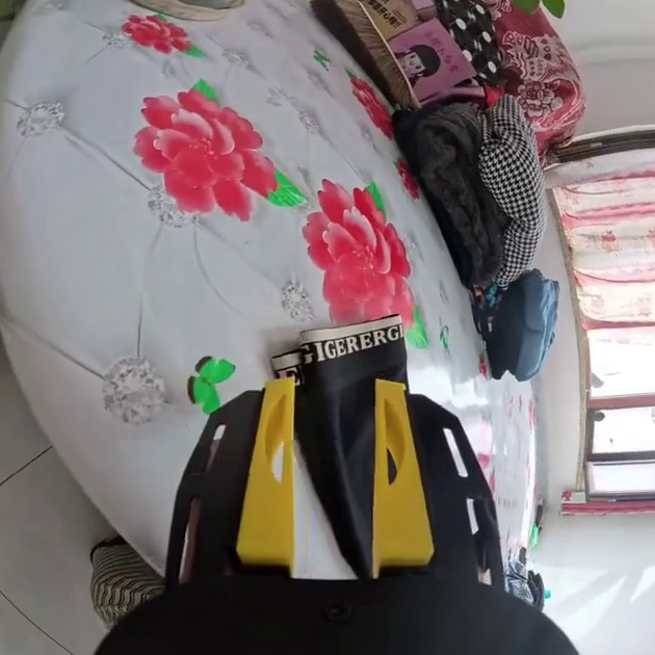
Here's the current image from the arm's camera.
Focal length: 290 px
what's the real distance point column 600, row 451 to point column 346, row 337
Tell me briefly.
Roughly 118.2 in.
130 in: is point column 536, row 396 farther than that from the camera?
no
quick check: point column 235, row 223 or point column 136, row 201 closer to cam? Answer in a sentence.
Point column 136, row 201 is nearer.
does point column 103, row 268 sit further than 3 in away from the lens
yes
How far does point column 276, row 372 lie from the point of view of this shot? Tell me briefly.
8.9 in from the camera.
